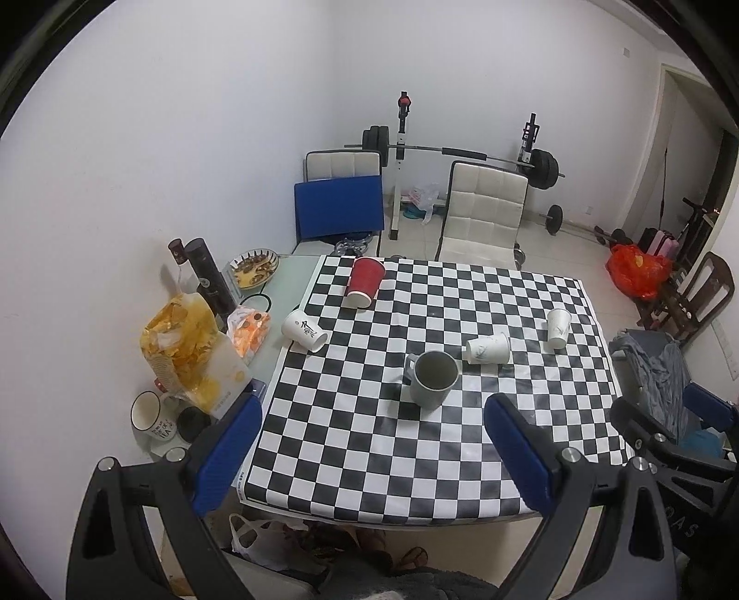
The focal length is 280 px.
Q1. Work out how far the barbell rack near column 462, row 153 is from the camera's viewpoint.
A1. It's roughly 69.8 inches from the lens.

Q2. What's the distance to the point at column 479, row 411 from the camera position?
A2. Looks like 21.5 inches.

Q3. How far from the camera would you say the white mug near column 150, row 416 is?
A3. Depth: 17.9 inches.

Q4. Which of the white paper cup near column 487, row 349 and the snack bag near column 185, row 351 is at the front, depth-wise?
A4. The snack bag, by the look of it.

Q5. I need to know if the red cup near column 365, row 282 is closer than 44 inches to the camera.
A5. Yes.

Q6. Who's farther from the camera here, the grey mug near column 432, row 379 or the bowl near column 253, row 269?
A6. The bowl is further.

Q7. Is the checkered tablecloth near column 370, row 453 in front of the point at column 269, row 321, as seen from the camera?
A7. Yes.

Q8. How much is the distance from the grey mug near column 432, row 379 to the white paper cup near column 487, row 349?
A8. My estimate is 5.7 inches.

